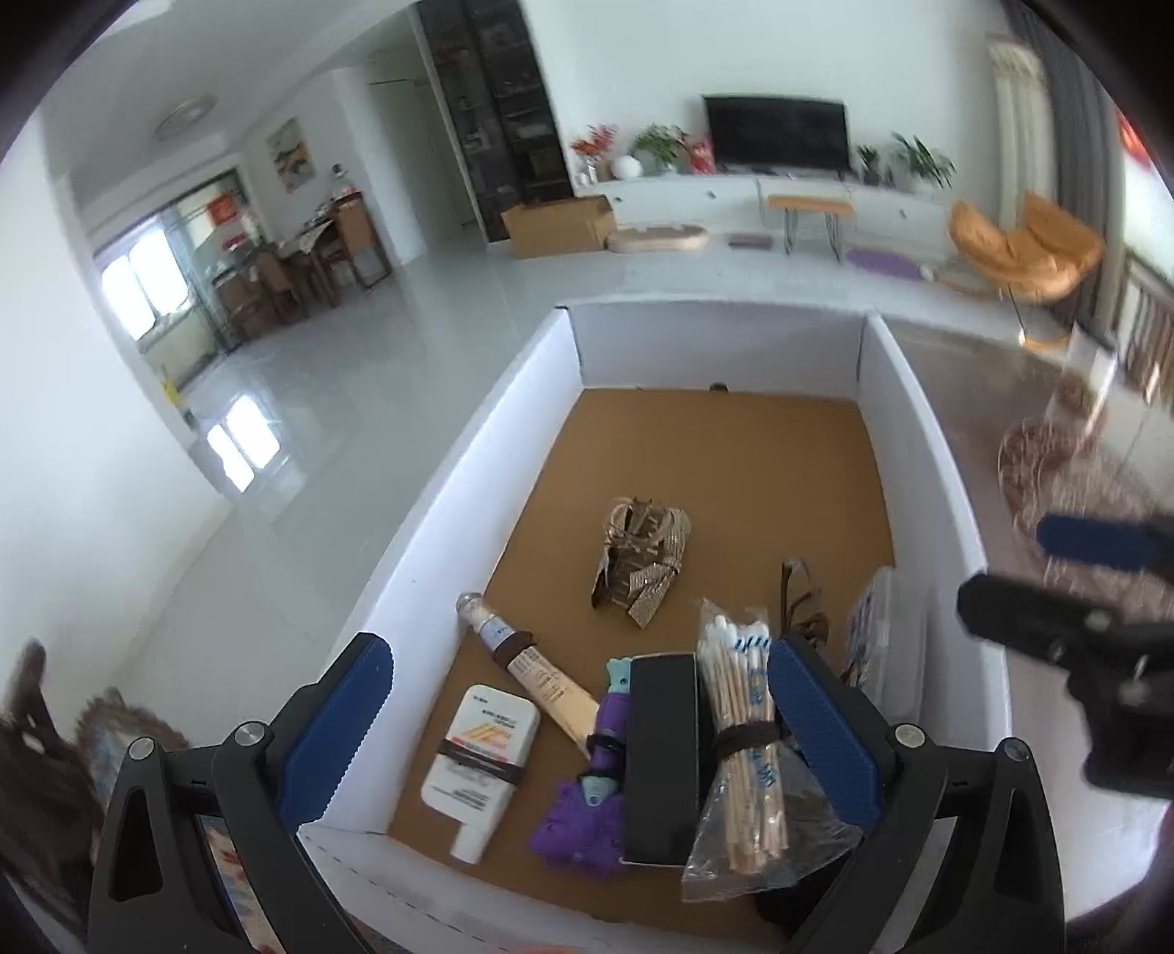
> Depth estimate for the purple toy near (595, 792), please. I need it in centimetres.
19.0 centimetres
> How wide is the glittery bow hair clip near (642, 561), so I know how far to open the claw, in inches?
2.2 inches
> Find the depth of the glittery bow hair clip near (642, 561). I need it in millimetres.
308 millimetres
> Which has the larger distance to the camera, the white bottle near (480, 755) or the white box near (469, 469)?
The white box
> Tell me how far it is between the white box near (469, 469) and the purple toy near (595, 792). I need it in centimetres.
22.1 centimetres
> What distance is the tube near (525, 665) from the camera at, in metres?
0.267 metres
